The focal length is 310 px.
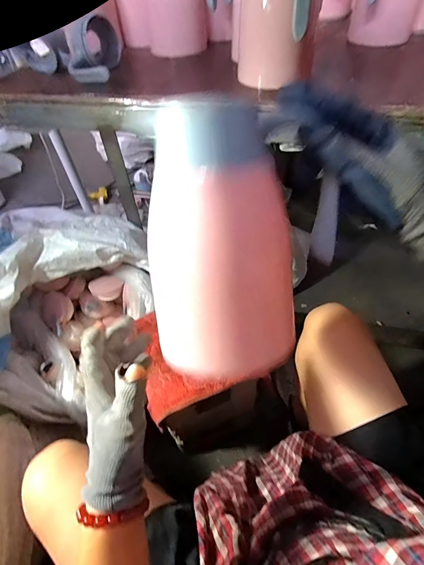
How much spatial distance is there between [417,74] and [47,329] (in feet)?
3.26

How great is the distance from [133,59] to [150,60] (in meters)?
0.04

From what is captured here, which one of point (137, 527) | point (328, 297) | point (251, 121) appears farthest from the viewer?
point (328, 297)

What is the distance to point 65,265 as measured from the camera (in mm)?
679

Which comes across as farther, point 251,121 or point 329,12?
point 329,12

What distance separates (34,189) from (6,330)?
4.732 feet

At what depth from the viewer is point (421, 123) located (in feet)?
1.54

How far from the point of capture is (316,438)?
1.566 ft

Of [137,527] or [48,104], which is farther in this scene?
[48,104]

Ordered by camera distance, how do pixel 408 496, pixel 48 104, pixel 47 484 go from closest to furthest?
pixel 408 496, pixel 47 484, pixel 48 104

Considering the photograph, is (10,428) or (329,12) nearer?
(10,428)

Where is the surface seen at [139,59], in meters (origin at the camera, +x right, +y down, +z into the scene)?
(-0.183, -0.560, 0.777)

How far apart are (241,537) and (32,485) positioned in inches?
10.96

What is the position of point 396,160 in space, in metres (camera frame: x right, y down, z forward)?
(0.140, -0.093, 0.234)

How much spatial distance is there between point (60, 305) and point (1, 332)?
13.9 cm

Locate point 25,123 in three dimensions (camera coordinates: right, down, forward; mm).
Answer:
(-396, -338, 656)

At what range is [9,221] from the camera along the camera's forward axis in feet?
2.62

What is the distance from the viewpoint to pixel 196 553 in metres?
0.38

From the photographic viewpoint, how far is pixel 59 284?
2.473 ft

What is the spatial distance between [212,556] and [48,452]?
25.3 cm

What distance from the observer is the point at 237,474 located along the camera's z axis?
0.56 metres

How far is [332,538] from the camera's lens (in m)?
0.34

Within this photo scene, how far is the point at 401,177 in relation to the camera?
0.770 ft
